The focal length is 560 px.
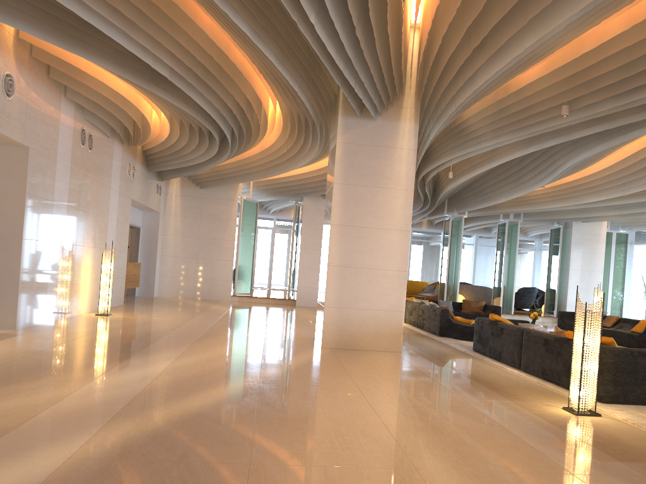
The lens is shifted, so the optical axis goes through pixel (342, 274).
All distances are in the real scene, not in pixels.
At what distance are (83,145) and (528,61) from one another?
305 inches

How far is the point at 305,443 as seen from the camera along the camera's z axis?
3689 millimetres

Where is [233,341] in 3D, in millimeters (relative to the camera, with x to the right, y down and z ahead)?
(-1653, 1014, 8461)

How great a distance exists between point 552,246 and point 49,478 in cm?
1953

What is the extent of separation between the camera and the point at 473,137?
982cm

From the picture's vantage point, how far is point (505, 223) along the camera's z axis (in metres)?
19.4

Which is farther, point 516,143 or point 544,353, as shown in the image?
point 516,143

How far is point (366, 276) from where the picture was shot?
8.53m

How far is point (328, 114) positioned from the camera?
9454 millimetres

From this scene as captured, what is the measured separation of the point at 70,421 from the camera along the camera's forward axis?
3.80m

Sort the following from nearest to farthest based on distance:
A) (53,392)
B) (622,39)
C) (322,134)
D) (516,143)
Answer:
(53,392) → (622,39) → (516,143) → (322,134)

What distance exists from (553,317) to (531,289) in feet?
10.7

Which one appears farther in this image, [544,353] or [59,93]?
[59,93]

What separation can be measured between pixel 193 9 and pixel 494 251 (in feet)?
73.3

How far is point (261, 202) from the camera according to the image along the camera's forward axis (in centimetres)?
2333

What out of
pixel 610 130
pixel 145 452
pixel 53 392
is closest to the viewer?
pixel 145 452

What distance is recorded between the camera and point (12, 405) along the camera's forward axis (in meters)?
4.08

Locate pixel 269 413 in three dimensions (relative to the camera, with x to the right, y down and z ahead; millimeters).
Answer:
(-575, 1095, 4388)

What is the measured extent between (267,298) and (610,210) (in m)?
10.8

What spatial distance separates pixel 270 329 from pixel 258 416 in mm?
6285

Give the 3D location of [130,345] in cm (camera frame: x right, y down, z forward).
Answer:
(-278, 93, 734)

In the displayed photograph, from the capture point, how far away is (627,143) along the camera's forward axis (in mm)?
10303

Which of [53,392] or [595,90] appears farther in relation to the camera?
[595,90]
